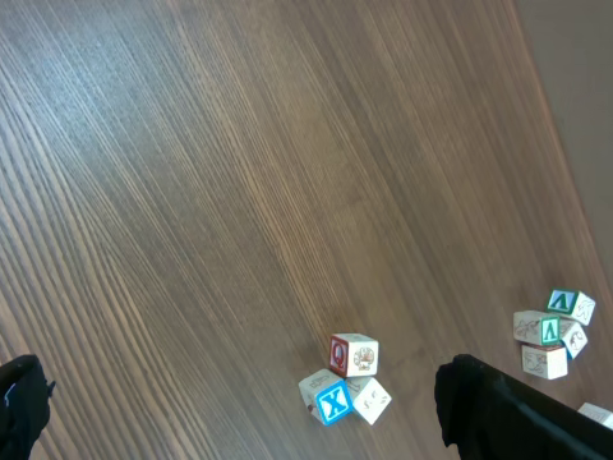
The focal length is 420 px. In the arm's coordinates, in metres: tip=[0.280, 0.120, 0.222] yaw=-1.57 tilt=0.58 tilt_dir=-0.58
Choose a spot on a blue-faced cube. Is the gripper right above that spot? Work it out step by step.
Blue-faced cube: pixel (322, 389)
Spot straight below the gripper: (141, 279)
Offset right in the image ≈ 0.144 m
Offset up in the image ≈ -0.091 m
Image right, in the arm's axes = (cos(yaw), sin(yaw)) = (cos(-1.57), sin(-1.57)) = (0.001, -1.000)
Image up, in the arm's axes = (-sin(yaw), cos(yaw)) = (1.000, 0.001)
Move = offset right × image right + offset up × image up = 0.144 × (0.001, -1.000) + (-0.091) × (1.000, 0.001) = (-0.091, -0.144) m
Goal = tip + move = (0.280, 0.120) + (-0.091, -0.144) = (0.189, -0.024) m
Length of the move = √((-0.091)² + (-0.144)²) = 0.170 m
Lined up (within 0.02 m)? 0.170 ≥ 0.02, so no
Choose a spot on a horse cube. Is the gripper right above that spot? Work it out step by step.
Horse cube: pixel (354, 349)
Spot straight below the gripper: (141, 279)
Offset right in the image ≈ 0.173 m
Offset up in the image ≈ -0.061 m
Image right, in the arm's axes = (cos(yaw), sin(yaw)) = (cos(-1.57), sin(-1.57)) = (0.001, -1.000)
Image up, in the arm's axes = (-sin(yaw), cos(yaw)) = (1.000, 0.001)
Move = offset right × image right + offset up × image up = 0.173 × (0.001, -1.000) + (-0.061) × (1.000, 0.001) = (-0.061, -0.173) m
Goal = tip + move = (0.280, 0.120) + (-0.061, -0.173) = (0.219, -0.053) m
Length of the move = √((-0.061)² + (-0.173)²) = 0.183 m
Lined up (within 0.02 m)? 0.183 ≥ 0.02, so no
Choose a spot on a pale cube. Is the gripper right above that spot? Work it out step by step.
Pale cube: pixel (368, 394)
Spot straight below the gripper: (141, 279)
Offset right in the image ≈ 0.188 m
Offset up in the image ≈ -0.101 m
Image right, in the arm's axes = (cos(yaw), sin(yaw)) = (cos(-1.57), sin(-1.57)) = (0.001, -1.000)
Image up, in the arm's axes = (-sin(yaw), cos(yaw)) = (1.000, 0.001)
Move = offset right × image right + offset up × image up = 0.188 × (0.001, -1.000) + (-0.101) × (1.000, 0.001) = (-0.101, -0.188) m
Goal = tip + move = (0.280, 0.120) + (-0.101, -0.188) = (0.179, -0.068) m
Length of the move = √((-0.101)² + (-0.188)²) = 0.213 m
Lined up (within 0.02 m)? 0.213 ≥ 0.02, so no
